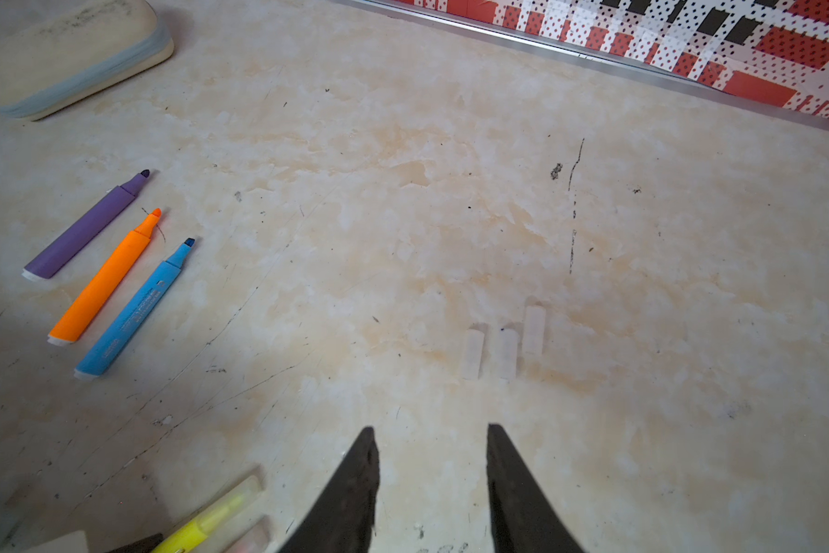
[request] How far left or right of the fingertips is the blue pen @ (136,310)? Use a full sentence.
[reply] The horizontal offset in the image from the tool tip to the blue pen @ (136,310) is 24.2cm to the left.
[request] How far left or right of the fingertips is the orange pen @ (106,276)? Use a full sentence.
[reply] The horizontal offset in the image from the tool tip to the orange pen @ (106,276) is 27.6cm to the left.
[request] How far left or right of the fingertips is the purple pen @ (87,225)? Use a full sentence.
[reply] The horizontal offset in the image from the tool tip to the purple pen @ (87,225) is 31.1cm to the left.
[request] How much reach is still needed along the approach axis to get level with the blue pen @ (136,310)? Use a full sentence.
[reply] For the fingertips to be even with the blue pen @ (136,310), the arm must advance 14.7cm.
[request] How far ahead of your fingertips is the purple pen @ (87,225), counting only the way the gripper faces? Use a full sentence.
[reply] Only counting the approach direction, the purple pen @ (87,225) is forward of the fingertip plane by 20.0cm.
[request] Ignoring left-right and up-down, how far ahead of the fingers along the gripper's axis is the orange pen @ (106,276)? Use a full sentence.
[reply] The along-axis distance from the fingertips to the orange pen @ (106,276) works out to 16.5cm.
